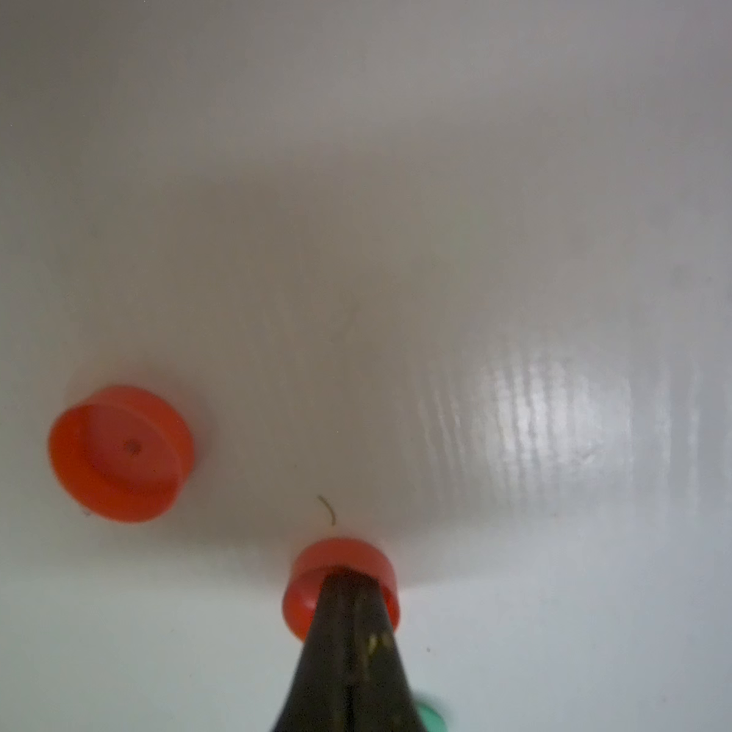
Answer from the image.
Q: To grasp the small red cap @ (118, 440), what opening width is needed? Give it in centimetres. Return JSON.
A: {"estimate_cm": 2.7}
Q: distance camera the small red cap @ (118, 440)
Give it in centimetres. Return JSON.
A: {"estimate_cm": 8.4}
